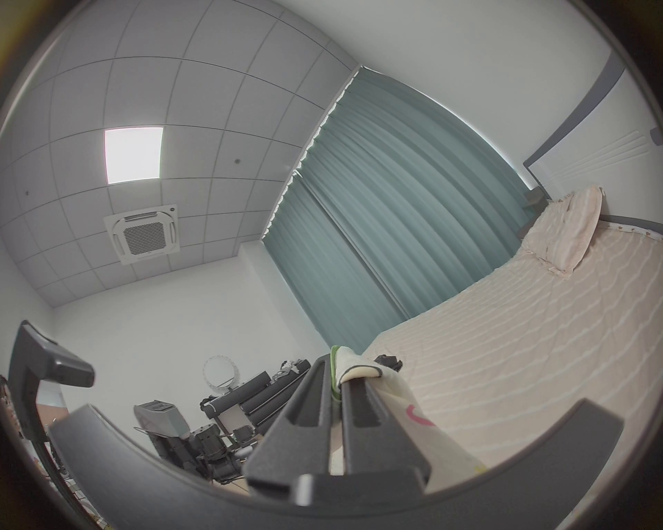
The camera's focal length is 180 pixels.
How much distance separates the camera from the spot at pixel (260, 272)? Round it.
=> approximately 308cm
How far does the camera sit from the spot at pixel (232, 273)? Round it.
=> approximately 317cm
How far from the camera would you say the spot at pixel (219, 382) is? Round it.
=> approximately 202cm
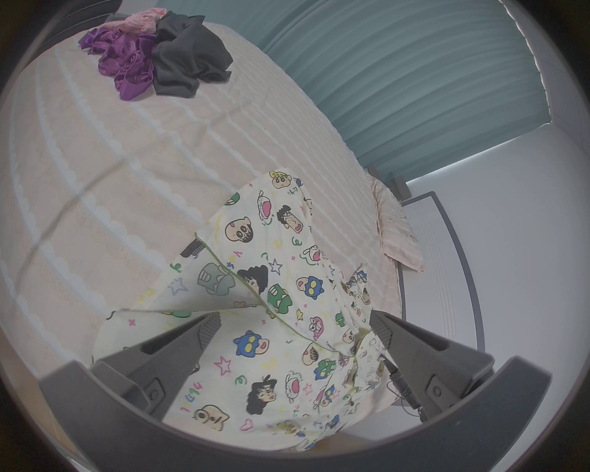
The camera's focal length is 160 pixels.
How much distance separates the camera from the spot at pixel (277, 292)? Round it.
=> approximately 24cm
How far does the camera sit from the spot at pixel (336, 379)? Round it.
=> approximately 27cm
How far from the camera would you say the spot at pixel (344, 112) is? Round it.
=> approximately 108cm
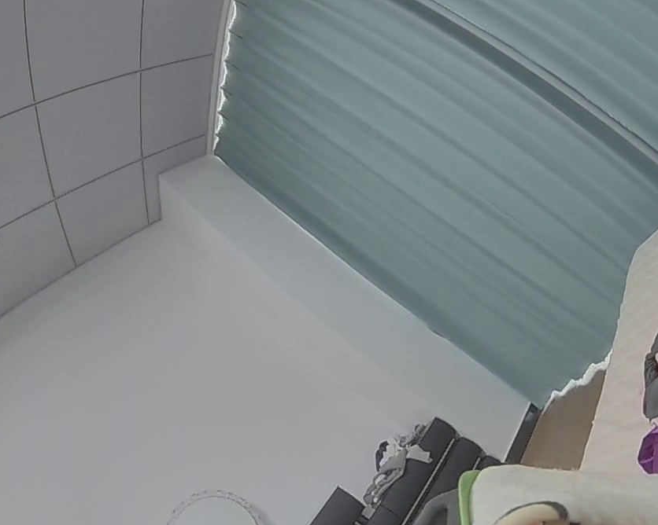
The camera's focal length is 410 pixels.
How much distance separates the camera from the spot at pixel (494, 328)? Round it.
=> approximately 215cm
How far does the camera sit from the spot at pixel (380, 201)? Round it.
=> approximately 225cm
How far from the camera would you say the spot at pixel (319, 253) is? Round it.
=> approximately 268cm
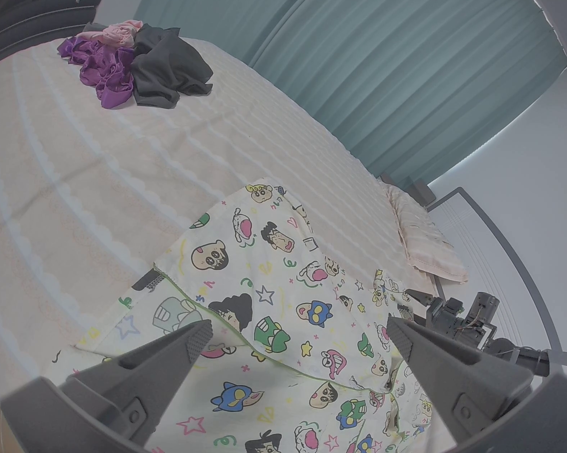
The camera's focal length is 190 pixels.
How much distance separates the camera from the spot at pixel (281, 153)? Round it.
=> approximately 50cm
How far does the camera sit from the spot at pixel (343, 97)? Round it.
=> approximately 115cm
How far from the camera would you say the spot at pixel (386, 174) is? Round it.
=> approximately 147cm
